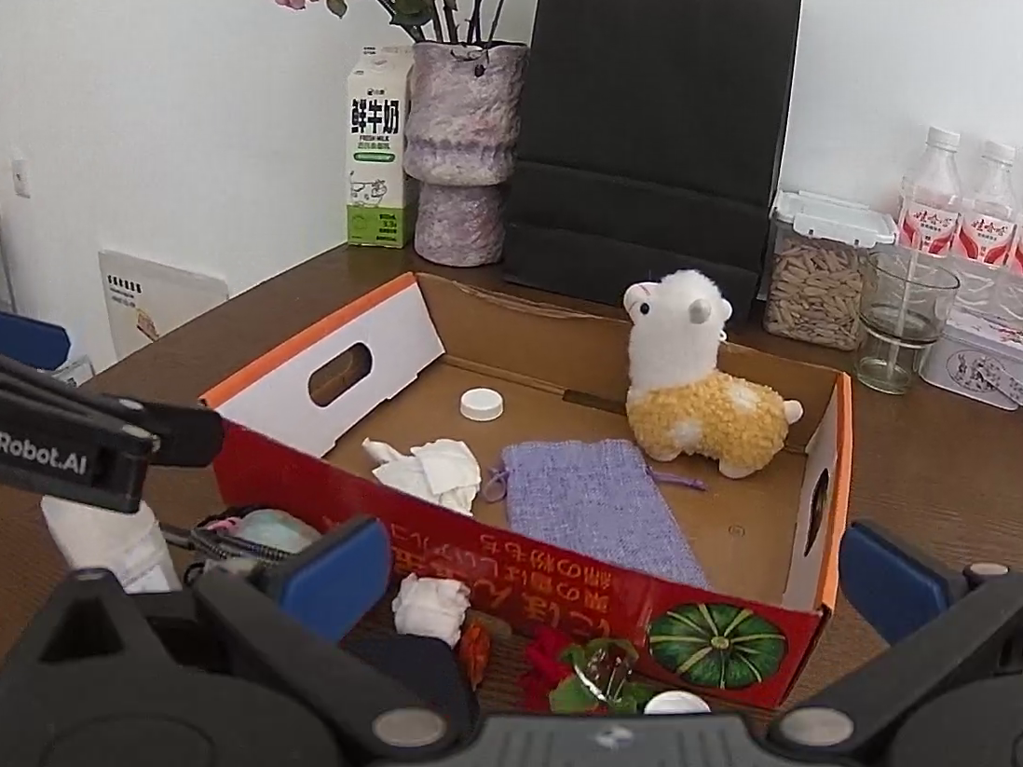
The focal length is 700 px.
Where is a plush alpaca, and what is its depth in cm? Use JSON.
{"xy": [685, 404], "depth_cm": 43.0}
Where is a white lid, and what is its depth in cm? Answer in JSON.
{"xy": [813, 214], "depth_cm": 61.1}
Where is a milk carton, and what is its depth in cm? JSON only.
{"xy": [379, 206], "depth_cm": 75.6}
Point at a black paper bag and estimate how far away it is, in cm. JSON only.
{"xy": [659, 84], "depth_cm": 60.0}
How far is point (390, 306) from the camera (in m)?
0.49
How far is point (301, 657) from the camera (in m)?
0.07
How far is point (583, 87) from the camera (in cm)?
62.2
